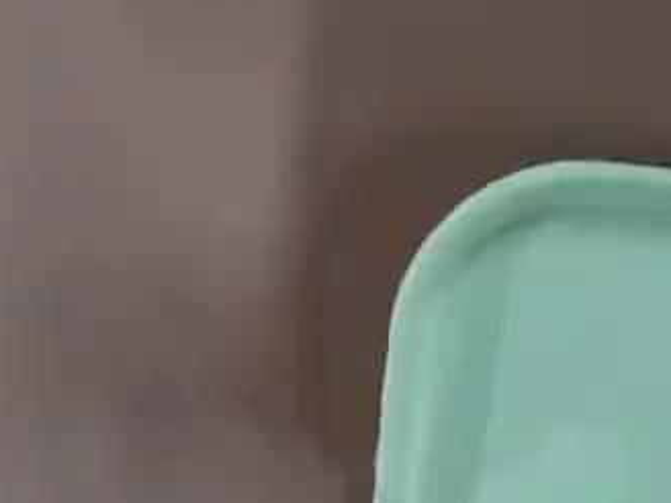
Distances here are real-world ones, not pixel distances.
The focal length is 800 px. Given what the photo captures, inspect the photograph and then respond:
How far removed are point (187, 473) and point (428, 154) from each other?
0.084 m

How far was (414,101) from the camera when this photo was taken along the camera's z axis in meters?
0.154

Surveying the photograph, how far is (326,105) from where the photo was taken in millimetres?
156

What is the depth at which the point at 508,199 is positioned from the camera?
13.4cm

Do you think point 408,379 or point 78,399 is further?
point 78,399

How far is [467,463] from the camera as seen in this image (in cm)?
14.6

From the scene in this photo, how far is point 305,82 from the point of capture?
0.156 metres

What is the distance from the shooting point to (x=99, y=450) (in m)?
0.171

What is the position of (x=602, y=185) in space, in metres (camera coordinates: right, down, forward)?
(0.045, -0.011, 0.133)

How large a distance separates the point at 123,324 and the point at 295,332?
0.035 m

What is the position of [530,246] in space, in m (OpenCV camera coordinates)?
(0.035, -0.001, 0.139)

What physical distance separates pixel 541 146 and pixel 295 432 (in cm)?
7.7

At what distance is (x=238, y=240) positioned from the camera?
0.161 meters

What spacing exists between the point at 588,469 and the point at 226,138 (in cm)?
9.4

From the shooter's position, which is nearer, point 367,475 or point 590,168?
point 590,168

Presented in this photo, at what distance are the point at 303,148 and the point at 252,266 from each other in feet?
0.084

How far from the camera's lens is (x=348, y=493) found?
0.548ft

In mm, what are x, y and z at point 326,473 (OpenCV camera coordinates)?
(-2, 47, 167)

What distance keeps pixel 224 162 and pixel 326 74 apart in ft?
0.085

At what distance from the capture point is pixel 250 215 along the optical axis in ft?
0.526

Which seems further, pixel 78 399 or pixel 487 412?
pixel 78 399
